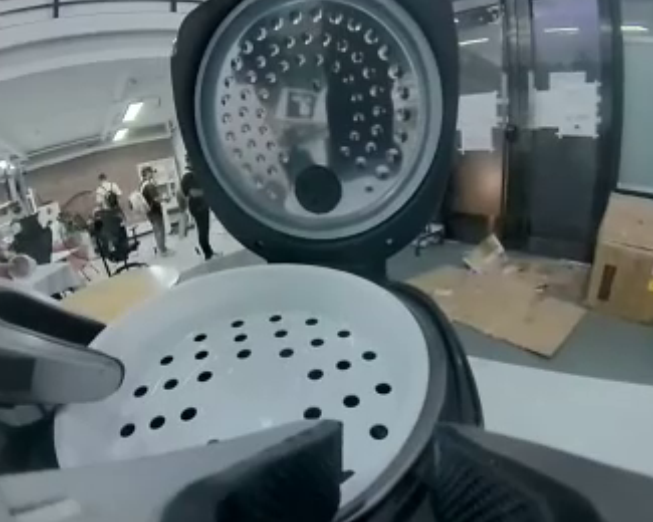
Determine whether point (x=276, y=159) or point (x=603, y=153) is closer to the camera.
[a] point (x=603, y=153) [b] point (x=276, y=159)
[b]
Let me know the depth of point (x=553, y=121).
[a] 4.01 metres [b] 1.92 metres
[b]
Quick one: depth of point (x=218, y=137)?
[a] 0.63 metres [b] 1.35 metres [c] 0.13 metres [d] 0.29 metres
[d]
